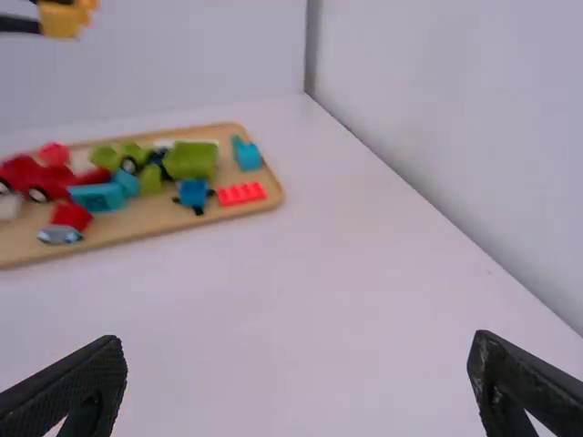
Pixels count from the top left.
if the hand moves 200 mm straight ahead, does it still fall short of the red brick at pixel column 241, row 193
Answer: Yep.
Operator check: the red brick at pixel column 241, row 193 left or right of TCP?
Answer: Left.
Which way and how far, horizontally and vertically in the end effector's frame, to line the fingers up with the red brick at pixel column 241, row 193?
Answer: 73 mm left and 107 mm down.
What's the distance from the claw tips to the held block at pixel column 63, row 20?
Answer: 312 mm.
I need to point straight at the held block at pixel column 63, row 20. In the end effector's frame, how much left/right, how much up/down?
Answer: 177 mm left and 94 mm up.
